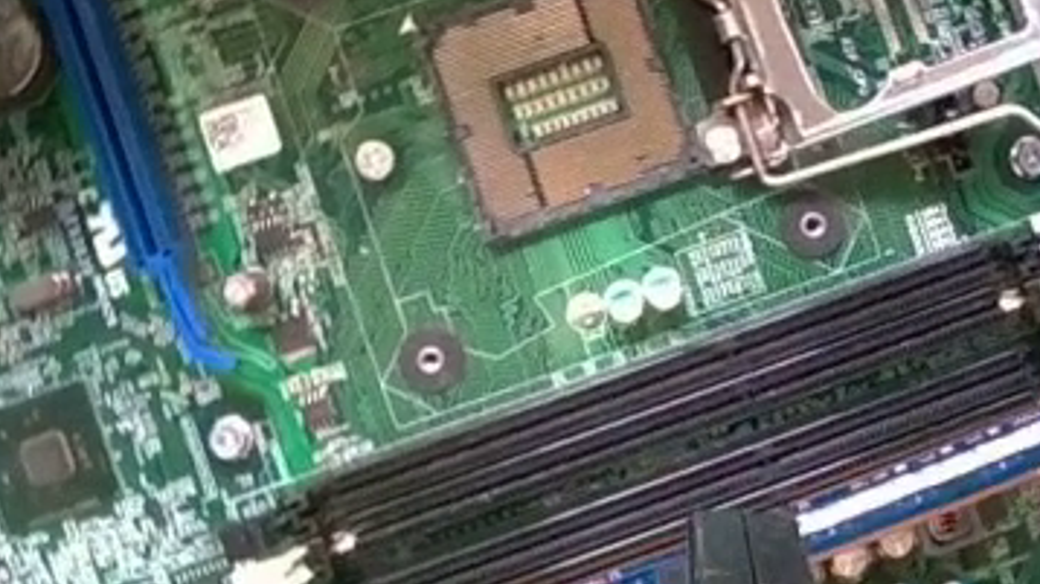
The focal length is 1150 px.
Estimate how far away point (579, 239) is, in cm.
21.2
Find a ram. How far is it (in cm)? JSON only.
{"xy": [957, 472], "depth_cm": 18.7}
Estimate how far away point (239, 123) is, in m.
0.210
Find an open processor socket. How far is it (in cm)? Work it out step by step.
Location: (559, 97)
Edges: (529, 2), (594, 207)
Apparent size = √((594 - 529)² + (207 - 2)²) = 215 px
Physical size ≈ 3.9 cm
Distance = focal length × physical size / apparent size = 1150 × 3.9 / 215 = 20.9 cm
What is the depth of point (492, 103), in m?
0.211
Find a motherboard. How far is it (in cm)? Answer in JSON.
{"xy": [402, 361], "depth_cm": 21.0}
